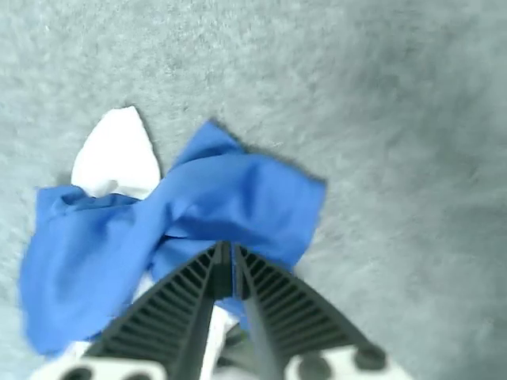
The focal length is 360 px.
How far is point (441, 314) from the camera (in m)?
0.26
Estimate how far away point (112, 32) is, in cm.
30.7
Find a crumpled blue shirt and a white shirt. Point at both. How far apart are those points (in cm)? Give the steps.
Crumpled blue shirt: pixel (230, 201), depth ≈ 25.4 cm
White shirt: pixel (116, 153), depth ≈ 28.7 cm
Difference across the image ≈ 10.1 cm
Depth difference = 28.7 - 25.4 = 3.3 cm
Distance = √(difference across the image² + depth difference²) = √(10.1² + 3.3²) = 10.6 cm
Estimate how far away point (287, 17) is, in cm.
27.5
